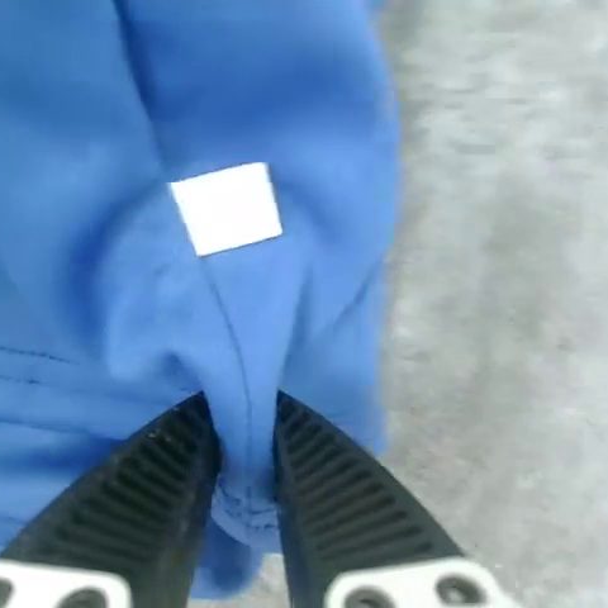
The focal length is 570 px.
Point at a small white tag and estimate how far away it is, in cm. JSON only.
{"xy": [228, 208], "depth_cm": 13.1}
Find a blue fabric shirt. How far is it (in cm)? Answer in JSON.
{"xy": [42, 246], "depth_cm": 12.9}
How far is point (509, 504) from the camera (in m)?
0.194
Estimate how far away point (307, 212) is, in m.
0.133
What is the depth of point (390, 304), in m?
0.161
